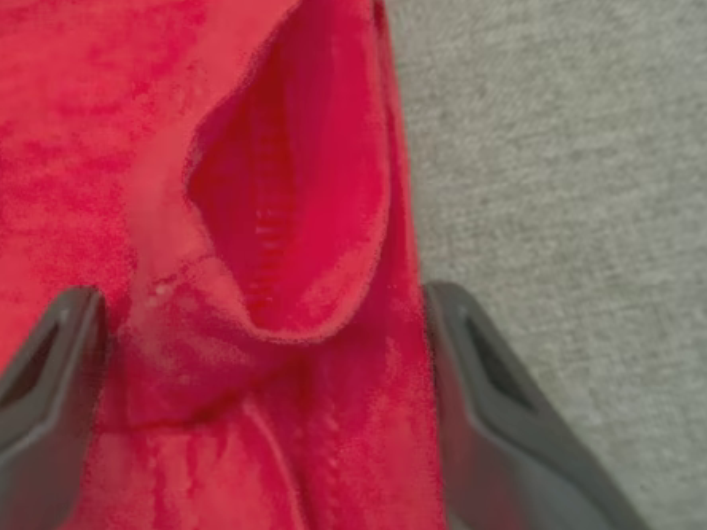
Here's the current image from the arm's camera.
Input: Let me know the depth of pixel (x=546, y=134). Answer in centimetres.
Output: ~11.6 cm.
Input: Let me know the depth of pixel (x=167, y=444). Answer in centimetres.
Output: ~9.4 cm.
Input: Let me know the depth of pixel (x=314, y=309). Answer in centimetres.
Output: ~9.9 cm.
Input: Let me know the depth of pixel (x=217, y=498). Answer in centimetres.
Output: ~9.0 cm.
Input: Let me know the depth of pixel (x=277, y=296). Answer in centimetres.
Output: ~10.2 cm.
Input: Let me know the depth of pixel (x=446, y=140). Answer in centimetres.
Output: ~11.7 cm.
